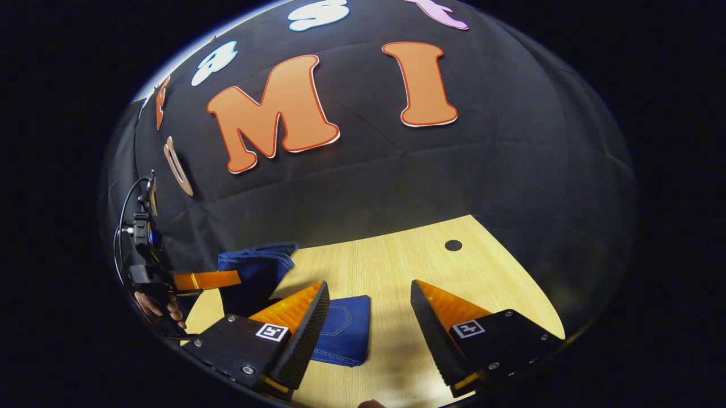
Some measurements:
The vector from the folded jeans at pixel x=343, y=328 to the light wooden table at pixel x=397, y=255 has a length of 29.0 cm.
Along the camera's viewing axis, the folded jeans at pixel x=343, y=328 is 33.3 cm out.
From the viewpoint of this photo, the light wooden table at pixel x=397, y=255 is 53.6 cm away.
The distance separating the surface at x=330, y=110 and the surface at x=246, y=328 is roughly 46.9 cm.
